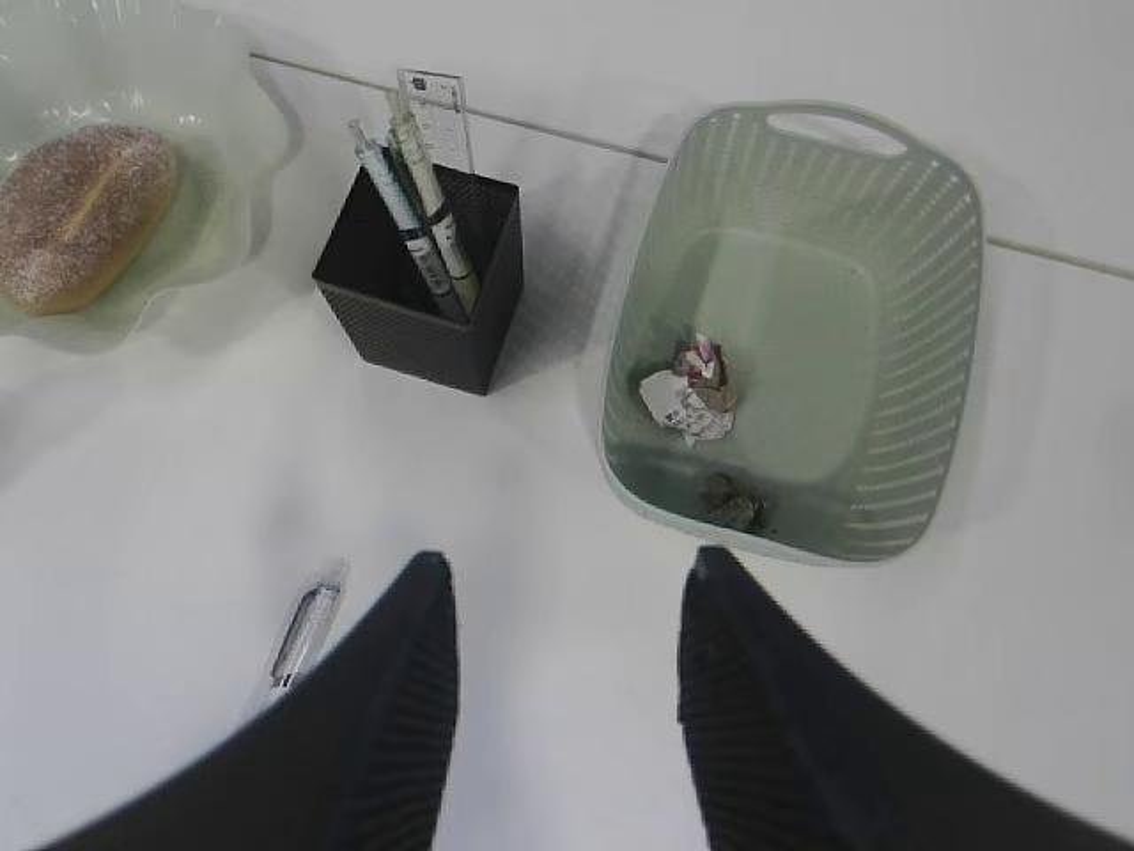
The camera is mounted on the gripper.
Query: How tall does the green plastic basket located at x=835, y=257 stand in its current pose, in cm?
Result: 8.1 centimetres
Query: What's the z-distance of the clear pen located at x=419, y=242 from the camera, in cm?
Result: 41.4 centimetres
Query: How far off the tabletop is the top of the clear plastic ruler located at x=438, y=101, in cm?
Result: 15.0 centimetres
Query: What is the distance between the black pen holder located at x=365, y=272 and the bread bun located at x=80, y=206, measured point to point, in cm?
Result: 14.9 centimetres
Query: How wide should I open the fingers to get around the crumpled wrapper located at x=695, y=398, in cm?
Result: 4.5 centimetres
